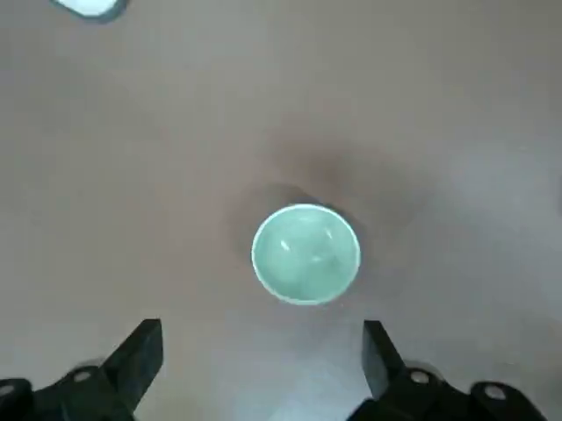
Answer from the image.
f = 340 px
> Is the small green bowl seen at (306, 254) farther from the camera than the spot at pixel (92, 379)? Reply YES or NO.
YES
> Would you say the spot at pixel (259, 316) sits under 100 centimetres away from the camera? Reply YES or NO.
YES
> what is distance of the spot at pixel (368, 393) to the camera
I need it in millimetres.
493 millimetres
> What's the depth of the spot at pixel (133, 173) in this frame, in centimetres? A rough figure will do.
42 centimetres
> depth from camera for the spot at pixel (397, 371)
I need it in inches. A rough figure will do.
4 inches
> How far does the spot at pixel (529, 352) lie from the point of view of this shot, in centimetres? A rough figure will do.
46 centimetres
